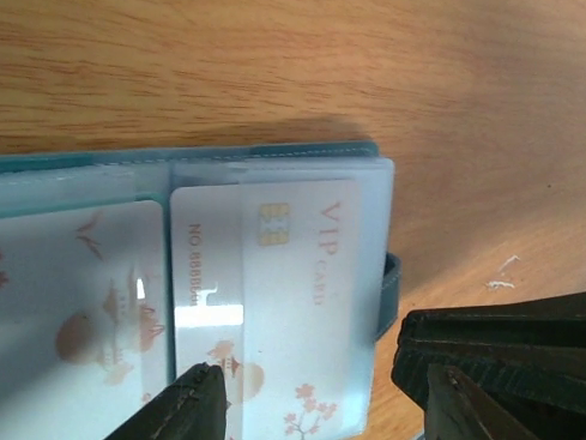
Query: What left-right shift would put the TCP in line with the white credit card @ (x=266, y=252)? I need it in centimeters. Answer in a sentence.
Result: The lateral shift required before the jaws line up with the white credit card @ (x=266, y=252) is 1.6 cm left.
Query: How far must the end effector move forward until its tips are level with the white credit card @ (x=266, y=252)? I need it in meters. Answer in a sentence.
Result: Along where the gripper points, the separation between its tips and the white credit card @ (x=266, y=252) is 0.037 m.
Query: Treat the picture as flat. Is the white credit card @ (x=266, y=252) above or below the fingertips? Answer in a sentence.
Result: In the picture, the white credit card @ (x=266, y=252) is above the fingertips.
